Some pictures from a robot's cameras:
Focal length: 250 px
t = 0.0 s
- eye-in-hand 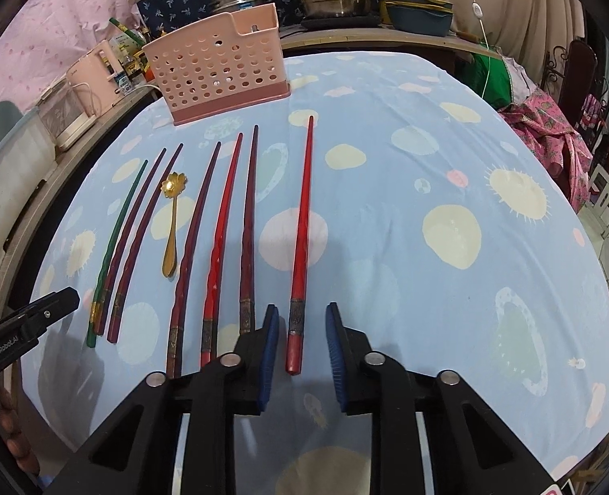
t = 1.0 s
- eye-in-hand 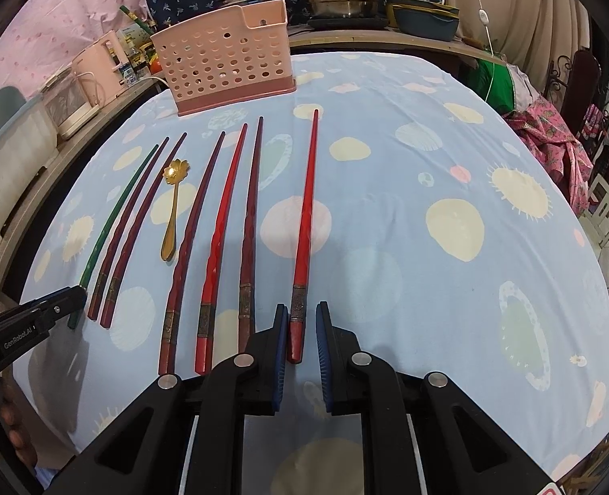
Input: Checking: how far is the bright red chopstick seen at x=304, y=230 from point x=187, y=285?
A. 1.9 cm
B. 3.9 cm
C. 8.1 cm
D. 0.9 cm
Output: C.
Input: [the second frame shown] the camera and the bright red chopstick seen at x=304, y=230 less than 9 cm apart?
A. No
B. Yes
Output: A.
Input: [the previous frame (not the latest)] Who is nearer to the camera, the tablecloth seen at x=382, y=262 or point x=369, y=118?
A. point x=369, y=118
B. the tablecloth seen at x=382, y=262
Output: B.
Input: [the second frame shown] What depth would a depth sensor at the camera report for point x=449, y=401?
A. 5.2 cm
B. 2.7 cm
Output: A.
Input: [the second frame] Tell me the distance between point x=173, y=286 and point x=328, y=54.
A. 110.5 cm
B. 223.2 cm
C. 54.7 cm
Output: C.
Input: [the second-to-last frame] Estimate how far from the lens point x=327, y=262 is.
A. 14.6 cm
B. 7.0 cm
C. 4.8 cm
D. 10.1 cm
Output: A.
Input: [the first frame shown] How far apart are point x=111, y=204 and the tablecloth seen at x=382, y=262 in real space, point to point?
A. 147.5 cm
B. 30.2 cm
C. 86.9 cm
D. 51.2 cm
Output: B.
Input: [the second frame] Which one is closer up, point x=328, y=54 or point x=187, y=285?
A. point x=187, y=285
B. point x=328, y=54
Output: A.
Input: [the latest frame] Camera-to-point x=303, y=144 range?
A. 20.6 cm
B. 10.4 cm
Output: A.
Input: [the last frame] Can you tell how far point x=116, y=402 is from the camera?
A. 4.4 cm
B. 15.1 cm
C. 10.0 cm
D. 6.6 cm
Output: C.
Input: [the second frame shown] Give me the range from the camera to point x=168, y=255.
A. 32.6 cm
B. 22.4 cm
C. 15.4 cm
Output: C.
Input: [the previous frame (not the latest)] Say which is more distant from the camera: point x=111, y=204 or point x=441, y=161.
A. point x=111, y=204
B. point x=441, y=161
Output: A.
